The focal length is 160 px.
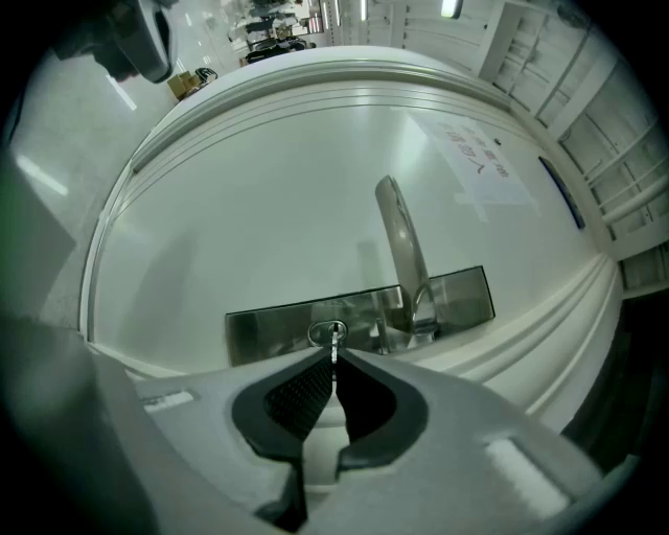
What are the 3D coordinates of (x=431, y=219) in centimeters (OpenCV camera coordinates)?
(12.7, -6.0, 18.5)

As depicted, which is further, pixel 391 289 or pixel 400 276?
pixel 391 289

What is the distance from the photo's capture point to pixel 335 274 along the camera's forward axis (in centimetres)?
17.3

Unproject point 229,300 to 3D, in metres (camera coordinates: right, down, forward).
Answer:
(-0.131, 0.043, 0.172)

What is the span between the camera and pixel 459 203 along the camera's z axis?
0.623 feet

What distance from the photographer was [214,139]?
31.3 cm

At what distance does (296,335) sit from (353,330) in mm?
58

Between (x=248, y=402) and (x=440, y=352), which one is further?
(x=440, y=352)

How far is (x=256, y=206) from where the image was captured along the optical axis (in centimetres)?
21.2

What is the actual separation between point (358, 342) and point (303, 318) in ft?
0.20

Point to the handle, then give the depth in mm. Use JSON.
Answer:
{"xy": [402, 246], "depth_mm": 111}

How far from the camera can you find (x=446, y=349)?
0.442 feet

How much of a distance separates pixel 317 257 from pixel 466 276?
18.1 cm

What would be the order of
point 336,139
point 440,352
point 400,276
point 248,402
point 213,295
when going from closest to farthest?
point 248,402 < point 400,276 < point 440,352 < point 213,295 < point 336,139

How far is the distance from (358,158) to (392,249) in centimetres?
19.5

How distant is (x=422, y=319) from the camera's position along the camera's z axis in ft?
0.32

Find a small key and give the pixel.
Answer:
(335, 349)

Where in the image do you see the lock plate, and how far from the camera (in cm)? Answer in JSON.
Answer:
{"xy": [272, 324], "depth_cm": 15.5}

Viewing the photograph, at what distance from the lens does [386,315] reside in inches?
5.88

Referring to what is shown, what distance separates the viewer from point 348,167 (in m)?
0.22
